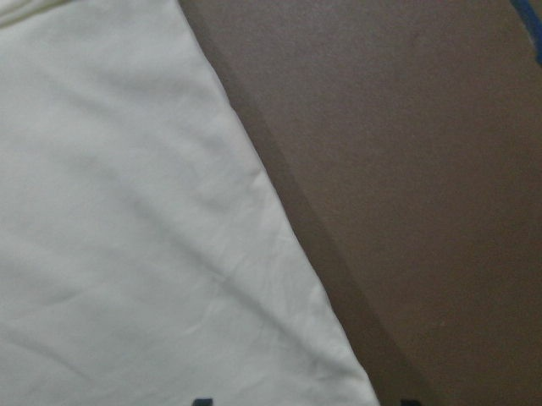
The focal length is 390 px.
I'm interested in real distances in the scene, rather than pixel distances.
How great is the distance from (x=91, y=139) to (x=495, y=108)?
19.3 centimetres

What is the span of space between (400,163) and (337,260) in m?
0.051

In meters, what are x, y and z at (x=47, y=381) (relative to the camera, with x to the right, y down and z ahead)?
(-0.109, 0.087, 0.189)

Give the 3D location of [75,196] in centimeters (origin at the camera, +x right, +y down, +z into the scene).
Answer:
(-10.0, -0.3, 19.9)

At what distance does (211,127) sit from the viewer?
18.9cm

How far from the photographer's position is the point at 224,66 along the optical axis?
195 mm

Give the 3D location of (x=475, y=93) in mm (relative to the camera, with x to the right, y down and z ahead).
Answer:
(89, -48, 172)

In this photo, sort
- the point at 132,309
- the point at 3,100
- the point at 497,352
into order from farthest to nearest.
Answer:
the point at 3,100
the point at 132,309
the point at 497,352

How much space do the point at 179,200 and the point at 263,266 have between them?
0.169 ft

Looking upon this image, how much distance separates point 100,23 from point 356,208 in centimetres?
16.6

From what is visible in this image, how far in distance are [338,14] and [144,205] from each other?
13.2cm

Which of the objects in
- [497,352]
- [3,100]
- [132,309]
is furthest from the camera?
[3,100]

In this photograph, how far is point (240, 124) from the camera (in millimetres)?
188

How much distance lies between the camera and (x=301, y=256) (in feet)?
0.571

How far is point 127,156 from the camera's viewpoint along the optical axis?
19.6cm

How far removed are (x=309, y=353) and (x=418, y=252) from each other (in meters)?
0.064

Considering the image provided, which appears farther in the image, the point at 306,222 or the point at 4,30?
the point at 4,30

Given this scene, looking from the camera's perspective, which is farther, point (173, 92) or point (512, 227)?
point (173, 92)

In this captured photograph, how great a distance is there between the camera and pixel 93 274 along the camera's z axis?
192 millimetres

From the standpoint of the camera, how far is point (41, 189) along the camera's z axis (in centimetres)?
20.3

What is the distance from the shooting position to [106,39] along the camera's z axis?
0.679 ft

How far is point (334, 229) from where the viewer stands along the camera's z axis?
17.5 cm

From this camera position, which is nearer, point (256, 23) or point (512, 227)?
point (512, 227)
